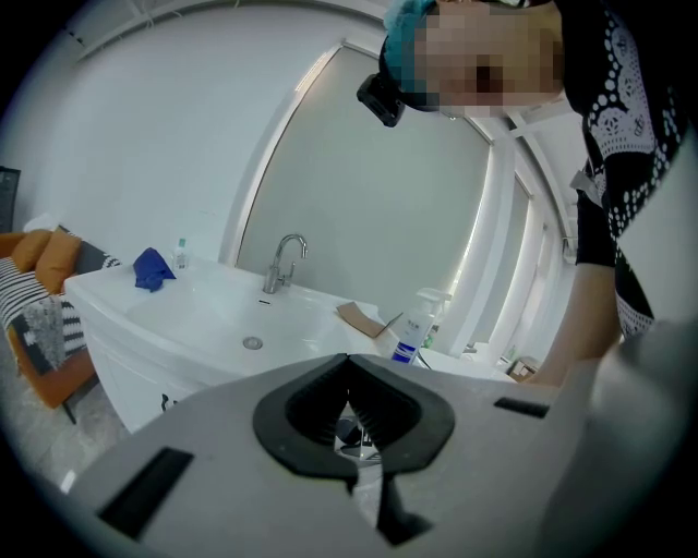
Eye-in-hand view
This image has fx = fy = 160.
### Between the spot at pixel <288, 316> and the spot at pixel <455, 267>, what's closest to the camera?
spot at pixel <288, 316>

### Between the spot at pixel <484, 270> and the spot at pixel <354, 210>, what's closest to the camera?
spot at pixel <354, 210>

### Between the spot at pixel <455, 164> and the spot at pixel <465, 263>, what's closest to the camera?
spot at pixel <455, 164>

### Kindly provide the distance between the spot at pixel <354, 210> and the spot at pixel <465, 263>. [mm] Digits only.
1022

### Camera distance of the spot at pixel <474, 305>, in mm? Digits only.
1048

